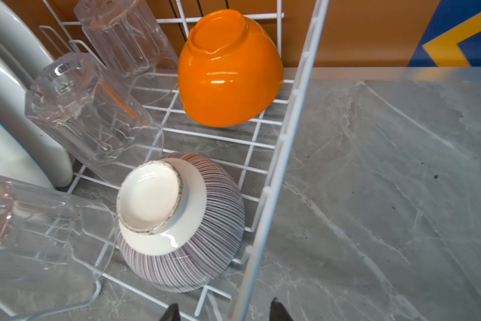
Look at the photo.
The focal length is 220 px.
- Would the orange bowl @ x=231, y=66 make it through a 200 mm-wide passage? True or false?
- True.
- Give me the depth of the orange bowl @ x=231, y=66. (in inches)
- 8.0 in.
